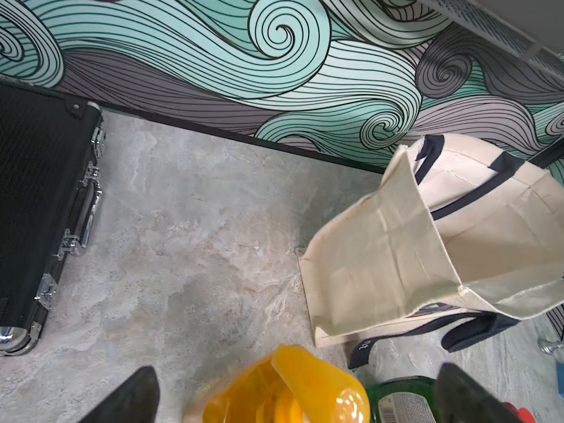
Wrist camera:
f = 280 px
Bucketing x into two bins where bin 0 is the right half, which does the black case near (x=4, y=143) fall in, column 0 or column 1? column 1
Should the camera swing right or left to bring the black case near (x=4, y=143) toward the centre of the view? left
